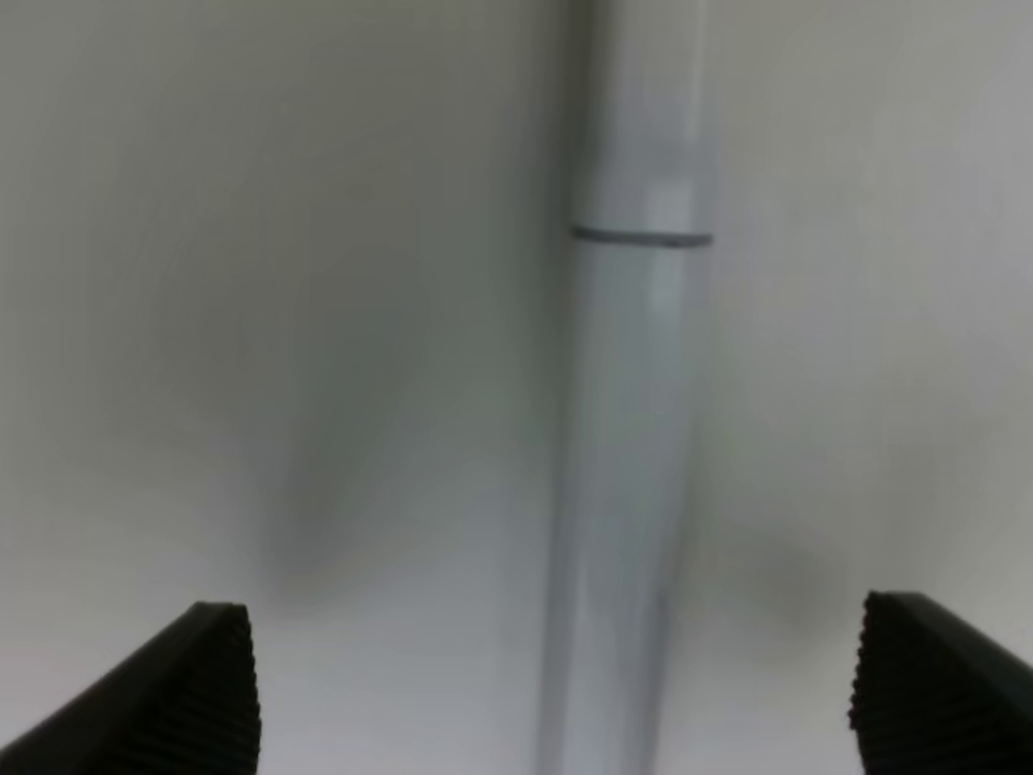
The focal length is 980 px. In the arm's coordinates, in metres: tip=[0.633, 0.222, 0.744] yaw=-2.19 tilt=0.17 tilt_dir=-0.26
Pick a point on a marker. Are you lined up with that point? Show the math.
Marker: at (630, 485)
Where the gripper would land: (552, 617)
Offset right in the image: about 0.009 m
Offset up in the image: about 0.018 m
Image right, in the arm's axes = (cos(yaw), sin(yaw)) = (cos(-2.19), sin(-2.19)) = (-0.580, -0.814)
Image up, in the arm's axes = (-sin(yaw), cos(yaw)) = (0.814, -0.580)
Move = offset right * image right + offset up * image up = 0.009 * (-0.580, -0.814) + 0.018 * (0.814, -0.580) = (0.009, -0.018) m
Target = tip + move = (0.633, 0.222) + (0.009, -0.018) = (0.642, 0.204) m
Distance to move = sqrt(0.009^2 + (-0.018)^2) = 0.02012 m
Lined up (within 0.02 m)? 0.02012 >= 0.02, so no
